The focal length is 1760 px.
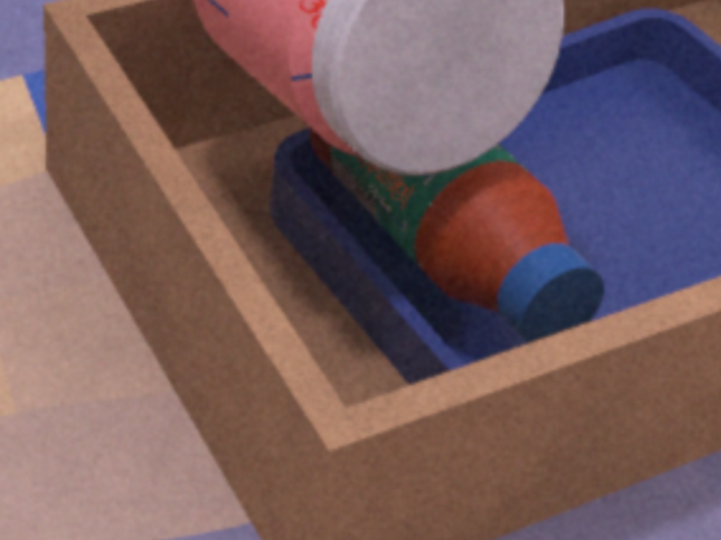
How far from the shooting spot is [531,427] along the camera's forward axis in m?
0.499

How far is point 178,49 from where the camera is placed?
1.967 feet

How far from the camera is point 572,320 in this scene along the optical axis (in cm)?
54.6

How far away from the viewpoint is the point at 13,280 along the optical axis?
1.918 feet

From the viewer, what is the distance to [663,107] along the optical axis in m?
0.674

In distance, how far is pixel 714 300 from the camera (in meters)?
0.508

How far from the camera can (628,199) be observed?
2.087 feet

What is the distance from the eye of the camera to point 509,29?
0.518 metres

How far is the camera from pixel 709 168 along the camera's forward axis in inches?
25.68
